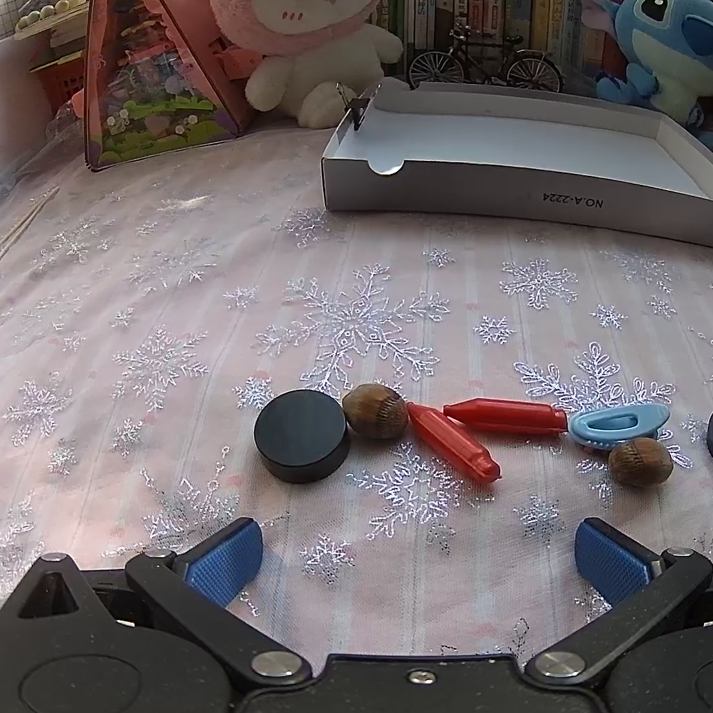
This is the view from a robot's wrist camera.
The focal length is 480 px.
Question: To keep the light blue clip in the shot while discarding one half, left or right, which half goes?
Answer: Left

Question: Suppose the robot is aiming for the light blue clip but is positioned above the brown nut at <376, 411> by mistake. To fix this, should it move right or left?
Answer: Right

